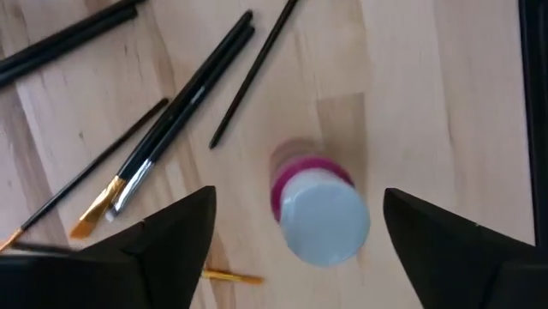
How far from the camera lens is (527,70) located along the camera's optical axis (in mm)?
177

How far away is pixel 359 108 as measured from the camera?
178mm

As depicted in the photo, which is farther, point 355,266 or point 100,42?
point 355,266

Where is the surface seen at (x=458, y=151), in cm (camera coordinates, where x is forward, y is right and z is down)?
(18.3, 12.2, -0.3)

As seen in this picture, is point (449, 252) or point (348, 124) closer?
point (449, 252)

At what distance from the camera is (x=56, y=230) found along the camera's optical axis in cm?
18.6

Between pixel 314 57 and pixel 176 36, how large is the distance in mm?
86

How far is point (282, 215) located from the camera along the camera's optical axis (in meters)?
0.09

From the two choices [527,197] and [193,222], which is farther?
[527,197]

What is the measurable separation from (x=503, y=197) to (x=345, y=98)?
0.13 m

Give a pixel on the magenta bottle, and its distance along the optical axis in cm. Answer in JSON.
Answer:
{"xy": [318, 210], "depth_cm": 8.4}

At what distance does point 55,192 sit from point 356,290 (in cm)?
21.6

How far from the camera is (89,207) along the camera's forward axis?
0.603 feet

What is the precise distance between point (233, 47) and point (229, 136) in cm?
5.4

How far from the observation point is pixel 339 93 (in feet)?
0.58

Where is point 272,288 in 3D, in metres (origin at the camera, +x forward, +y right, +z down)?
(0.194, -0.002, 0.093)

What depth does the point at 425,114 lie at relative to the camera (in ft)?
0.59

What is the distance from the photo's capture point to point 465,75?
17.7 centimetres
